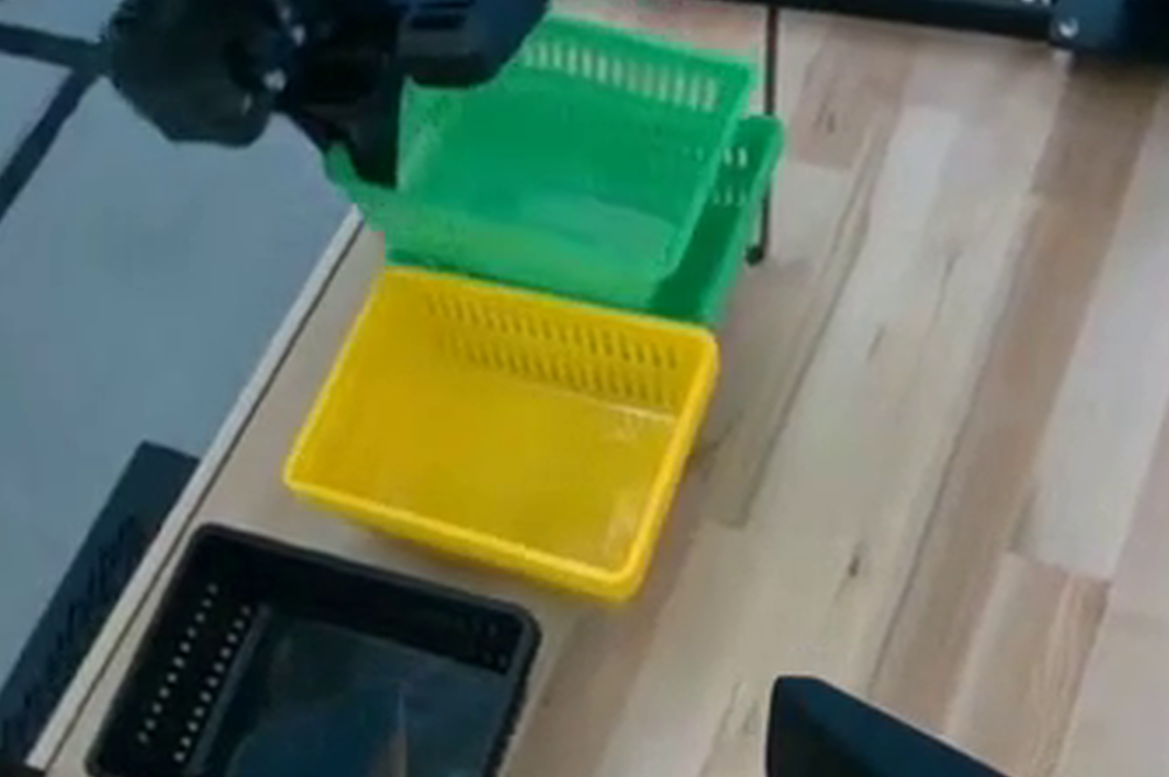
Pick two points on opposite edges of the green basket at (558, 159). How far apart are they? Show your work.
Real size ≈ 12.2 cm
Edge pixels: (502, 281), (568, 20)
Apparent size = √((568 - 502)² + (281 - 20)²) = 269 px
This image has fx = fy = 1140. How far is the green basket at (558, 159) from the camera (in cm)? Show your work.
Depth = focal length × real size / apparent size = 1140 × 12.2 / 269 = 51.7 cm
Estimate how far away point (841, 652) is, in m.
0.503
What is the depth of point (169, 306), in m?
1.886
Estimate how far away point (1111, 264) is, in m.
0.546
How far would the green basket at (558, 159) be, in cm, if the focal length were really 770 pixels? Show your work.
Depth = focal length × real size / apparent size = 770 × 12.2 / 269 = 34.9 cm
